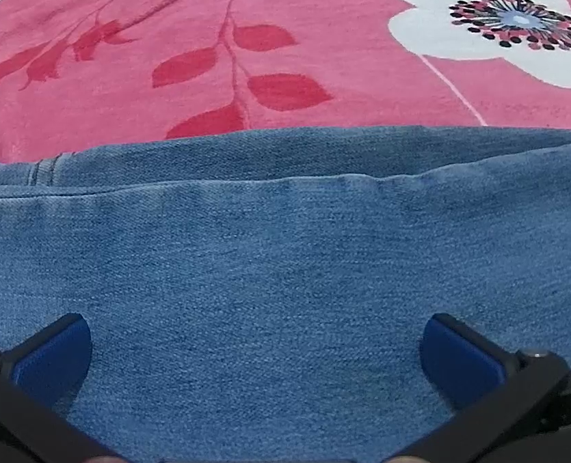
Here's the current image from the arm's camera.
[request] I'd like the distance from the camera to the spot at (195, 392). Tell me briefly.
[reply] From where the picture was taken, the spot at (195, 392) is about 137 mm away.
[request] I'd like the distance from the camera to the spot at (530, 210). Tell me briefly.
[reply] From where the picture was taken, the spot at (530, 210) is about 188 mm away.
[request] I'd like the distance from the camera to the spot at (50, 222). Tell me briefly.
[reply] From where the picture was taken, the spot at (50, 222) is about 169 mm away.
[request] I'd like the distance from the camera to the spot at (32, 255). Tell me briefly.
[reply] From where the picture was taken, the spot at (32, 255) is about 163 mm away.
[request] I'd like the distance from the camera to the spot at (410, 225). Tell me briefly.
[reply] From where the picture was taken, the spot at (410, 225) is about 181 mm away.
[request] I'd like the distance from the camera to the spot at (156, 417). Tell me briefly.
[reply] From where the picture was taken, the spot at (156, 417) is about 132 mm away.
